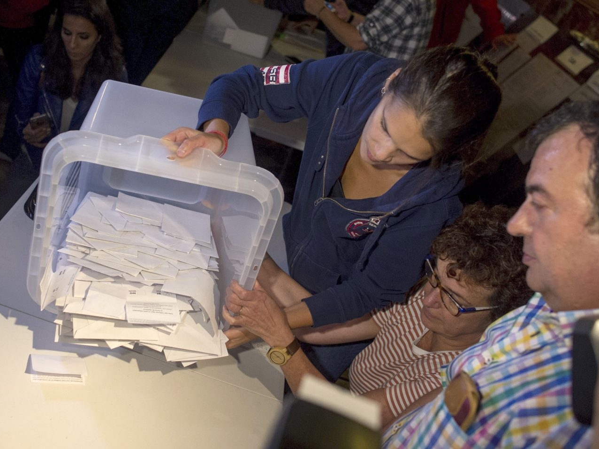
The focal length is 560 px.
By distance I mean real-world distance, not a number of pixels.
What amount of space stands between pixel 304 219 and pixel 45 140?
1097 mm

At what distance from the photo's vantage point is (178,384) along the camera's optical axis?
1.32 metres

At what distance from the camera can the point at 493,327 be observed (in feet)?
3.34

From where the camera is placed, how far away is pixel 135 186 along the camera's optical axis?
4.58 ft

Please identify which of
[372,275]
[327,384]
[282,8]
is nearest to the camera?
[327,384]

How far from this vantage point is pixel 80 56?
1878 millimetres

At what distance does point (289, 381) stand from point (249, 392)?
112 millimetres

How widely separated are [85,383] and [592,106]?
1131 millimetres

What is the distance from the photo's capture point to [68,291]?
1.19 metres

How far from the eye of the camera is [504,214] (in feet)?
4.65

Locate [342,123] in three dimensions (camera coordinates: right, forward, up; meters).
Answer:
(0.11, 1.41, 0.26)

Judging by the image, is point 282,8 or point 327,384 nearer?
point 327,384

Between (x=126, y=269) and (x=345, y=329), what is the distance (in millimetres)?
745

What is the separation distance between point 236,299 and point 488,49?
254cm

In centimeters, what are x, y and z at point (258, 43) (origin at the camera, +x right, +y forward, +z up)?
(-20, 279, 91)

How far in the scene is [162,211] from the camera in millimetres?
1332

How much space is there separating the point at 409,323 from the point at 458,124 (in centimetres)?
62

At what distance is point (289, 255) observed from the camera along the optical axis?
167 cm

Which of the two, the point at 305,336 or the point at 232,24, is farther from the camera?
the point at 232,24

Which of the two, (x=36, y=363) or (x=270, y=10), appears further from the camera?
(x=270, y=10)

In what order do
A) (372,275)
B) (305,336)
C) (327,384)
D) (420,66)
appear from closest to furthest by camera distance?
(327,384)
(420,66)
(372,275)
(305,336)

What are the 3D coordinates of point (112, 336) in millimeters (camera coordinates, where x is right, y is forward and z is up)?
(-405, 1212, -242)

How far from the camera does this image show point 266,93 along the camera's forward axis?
4.99 ft
